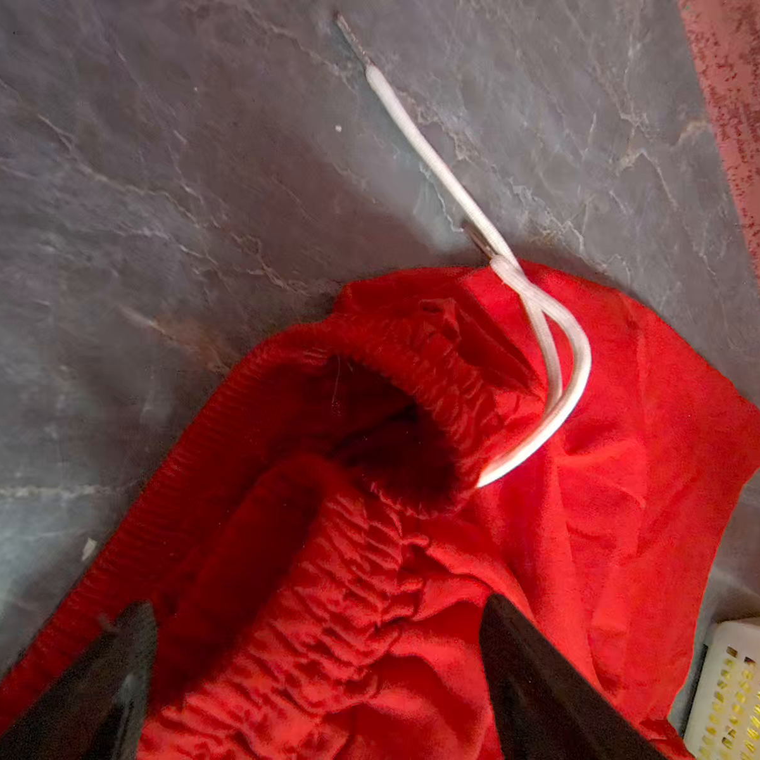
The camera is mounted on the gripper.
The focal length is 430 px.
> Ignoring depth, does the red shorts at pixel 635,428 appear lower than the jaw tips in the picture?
No.
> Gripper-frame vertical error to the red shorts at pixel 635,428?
4.1cm down.
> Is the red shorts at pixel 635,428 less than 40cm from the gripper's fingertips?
Yes.
